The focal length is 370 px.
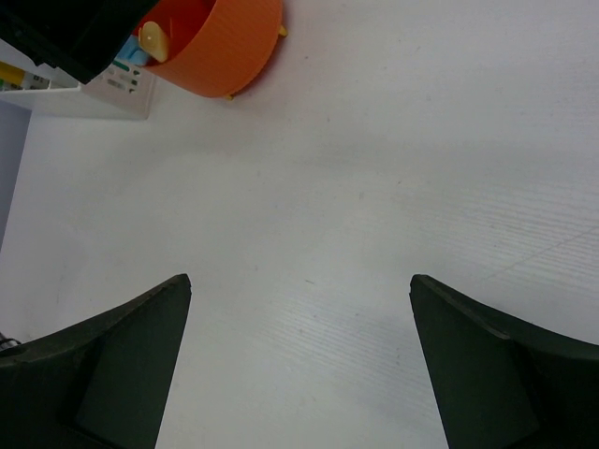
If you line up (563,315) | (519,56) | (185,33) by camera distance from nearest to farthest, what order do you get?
1. (563,315)
2. (519,56)
3. (185,33)

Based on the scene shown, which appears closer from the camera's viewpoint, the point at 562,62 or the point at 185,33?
the point at 562,62

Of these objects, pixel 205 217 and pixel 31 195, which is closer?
pixel 205 217

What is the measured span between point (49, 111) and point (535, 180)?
71.1 cm

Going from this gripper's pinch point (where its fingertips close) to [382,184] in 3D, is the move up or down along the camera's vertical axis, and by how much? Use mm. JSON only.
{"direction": "up", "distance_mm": 58}

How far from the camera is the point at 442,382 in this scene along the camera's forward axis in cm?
11.7

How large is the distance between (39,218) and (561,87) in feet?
2.451

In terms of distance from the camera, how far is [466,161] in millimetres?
266

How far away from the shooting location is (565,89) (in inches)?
9.36

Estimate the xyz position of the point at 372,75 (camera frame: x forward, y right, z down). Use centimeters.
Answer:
(31.6, 5.9, -13.1)

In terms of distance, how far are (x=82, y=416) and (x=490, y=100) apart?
290 millimetres

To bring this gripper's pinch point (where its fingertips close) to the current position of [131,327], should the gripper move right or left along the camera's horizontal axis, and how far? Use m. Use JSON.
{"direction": "left", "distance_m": 0.044}

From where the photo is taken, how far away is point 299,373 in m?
0.318

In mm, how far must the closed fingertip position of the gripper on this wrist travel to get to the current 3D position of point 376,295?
156

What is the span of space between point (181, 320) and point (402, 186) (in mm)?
206

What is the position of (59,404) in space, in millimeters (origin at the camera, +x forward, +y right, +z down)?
(69, -47, 34)

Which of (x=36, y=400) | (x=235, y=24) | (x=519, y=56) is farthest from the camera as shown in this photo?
(x=235, y=24)

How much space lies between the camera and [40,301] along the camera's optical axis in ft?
1.953

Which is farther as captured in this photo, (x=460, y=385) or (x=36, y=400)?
(x=460, y=385)

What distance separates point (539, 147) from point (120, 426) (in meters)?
0.272

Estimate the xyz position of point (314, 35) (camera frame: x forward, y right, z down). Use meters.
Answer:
(0.355, 0.010, -0.187)

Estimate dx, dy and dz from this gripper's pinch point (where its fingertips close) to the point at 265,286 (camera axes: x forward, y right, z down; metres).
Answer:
(0.201, -0.035, 0.033)

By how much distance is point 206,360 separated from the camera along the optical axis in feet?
1.244

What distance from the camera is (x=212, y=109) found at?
420 millimetres

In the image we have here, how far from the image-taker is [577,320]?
0.220 m

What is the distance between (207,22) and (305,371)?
0.979ft

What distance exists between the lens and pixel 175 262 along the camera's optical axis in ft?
1.391
